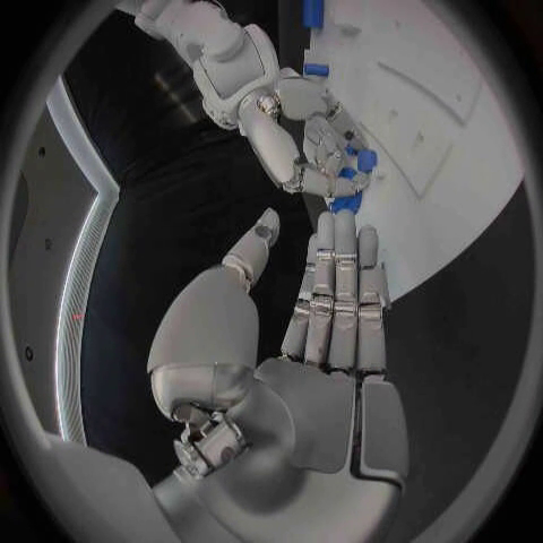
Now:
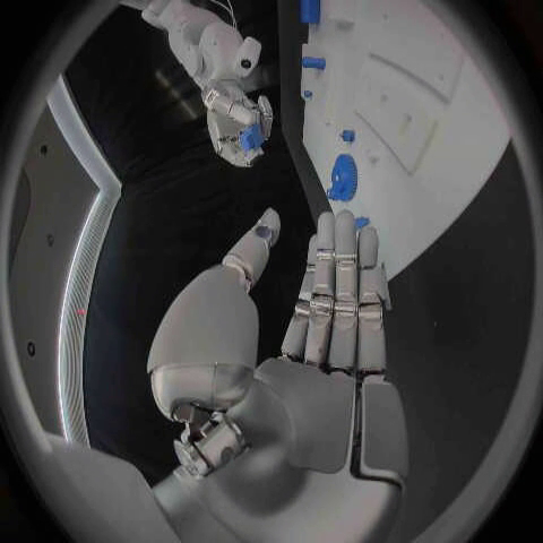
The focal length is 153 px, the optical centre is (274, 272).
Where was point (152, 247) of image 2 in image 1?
[150, 252]
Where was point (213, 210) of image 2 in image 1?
[212, 216]
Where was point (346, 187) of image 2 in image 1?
[350, 202]
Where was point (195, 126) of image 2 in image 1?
[194, 130]
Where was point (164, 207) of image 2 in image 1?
[163, 212]
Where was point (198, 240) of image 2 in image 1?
[197, 246]
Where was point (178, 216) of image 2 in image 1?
[176, 221]
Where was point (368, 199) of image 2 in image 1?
[372, 217]
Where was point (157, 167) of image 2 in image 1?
[156, 171]
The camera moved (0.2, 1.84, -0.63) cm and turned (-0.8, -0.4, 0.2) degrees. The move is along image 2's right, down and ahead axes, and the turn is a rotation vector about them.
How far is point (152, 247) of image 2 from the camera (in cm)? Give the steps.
Match in image 1: (150, 252)
Lens distortion: too large to triangulate
Depth: about 78.9 cm
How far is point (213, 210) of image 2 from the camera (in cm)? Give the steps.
Match in image 1: (212, 216)
Lens distortion: too large to triangulate
Depth: about 83.1 cm
